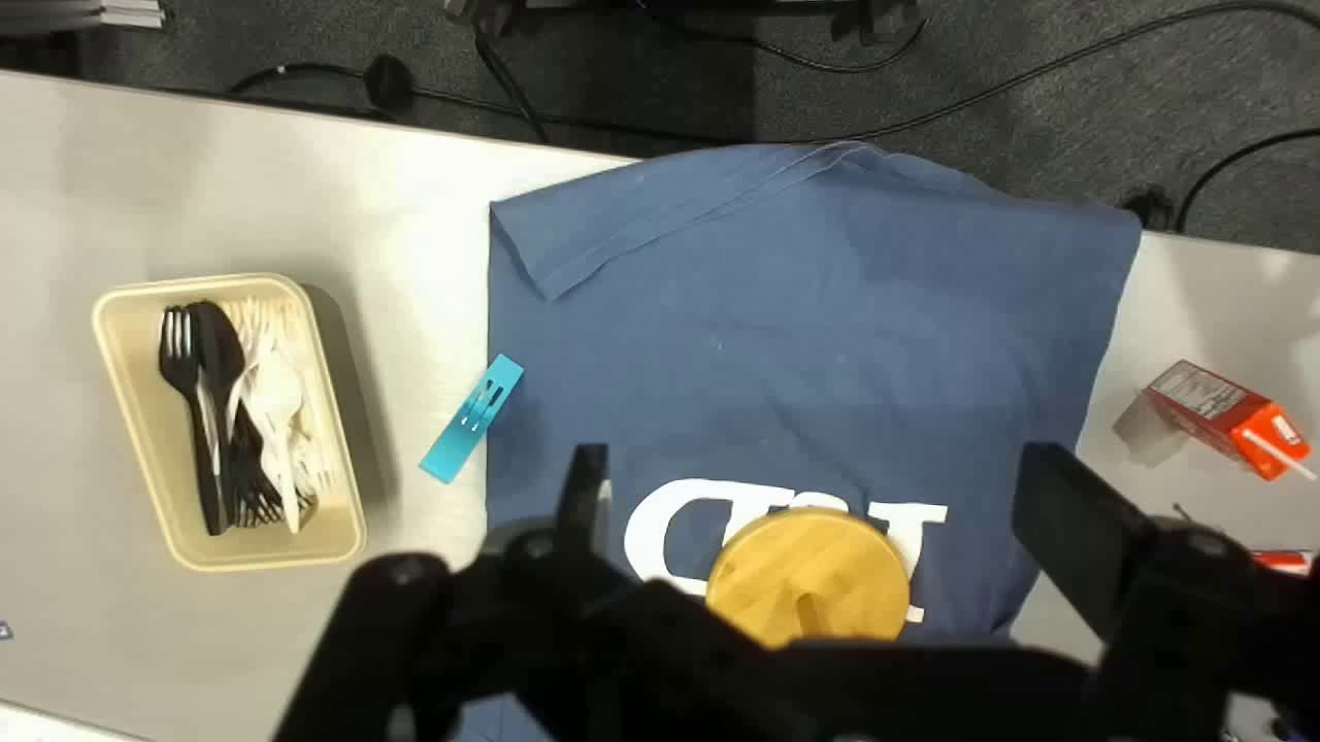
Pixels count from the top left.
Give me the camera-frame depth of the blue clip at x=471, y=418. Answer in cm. 50.2 cm
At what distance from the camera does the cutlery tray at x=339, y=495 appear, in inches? 23.3 in
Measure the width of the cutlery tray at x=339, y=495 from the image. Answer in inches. 6.2 in
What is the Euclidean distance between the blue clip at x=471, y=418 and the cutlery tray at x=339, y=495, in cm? 16.8 cm
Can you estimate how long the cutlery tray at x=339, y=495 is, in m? 0.227 m
